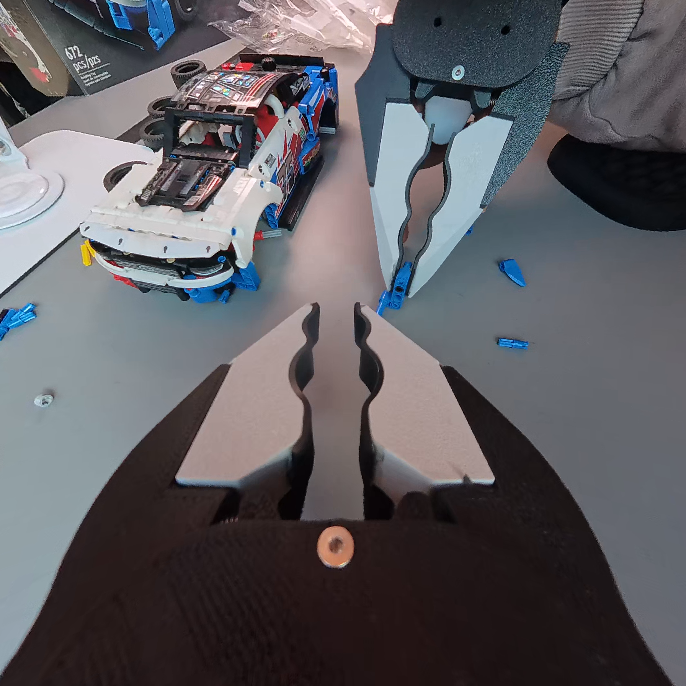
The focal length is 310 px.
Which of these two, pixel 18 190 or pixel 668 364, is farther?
pixel 18 190

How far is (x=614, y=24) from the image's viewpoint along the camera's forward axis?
183mm

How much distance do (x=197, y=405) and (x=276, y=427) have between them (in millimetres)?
23

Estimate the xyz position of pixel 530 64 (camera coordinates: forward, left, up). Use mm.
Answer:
(138, -85, 127)

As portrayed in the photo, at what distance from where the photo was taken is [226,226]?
189 millimetres

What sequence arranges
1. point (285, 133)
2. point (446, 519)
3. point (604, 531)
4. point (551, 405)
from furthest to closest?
point (285, 133) > point (551, 405) > point (604, 531) > point (446, 519)

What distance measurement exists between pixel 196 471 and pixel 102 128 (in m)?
0.47

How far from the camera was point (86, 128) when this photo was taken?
13.75 inches

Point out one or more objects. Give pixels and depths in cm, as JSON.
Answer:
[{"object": "blue wedge", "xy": [511, 272], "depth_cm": 21.3}, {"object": "blue pin", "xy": [512, 343], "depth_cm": 18.9}]

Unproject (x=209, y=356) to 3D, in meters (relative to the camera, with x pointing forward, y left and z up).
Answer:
(0.198, 0.087, -0.009)

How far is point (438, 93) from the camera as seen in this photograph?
160mm

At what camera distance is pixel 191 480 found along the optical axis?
0.06m

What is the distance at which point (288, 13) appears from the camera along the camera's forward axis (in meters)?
0.40

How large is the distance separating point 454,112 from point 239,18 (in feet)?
1.66

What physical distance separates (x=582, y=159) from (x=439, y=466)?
0.31 meters

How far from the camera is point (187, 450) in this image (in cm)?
6.9

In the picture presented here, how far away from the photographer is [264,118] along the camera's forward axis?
243mm

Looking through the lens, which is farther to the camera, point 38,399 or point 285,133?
point 285,133
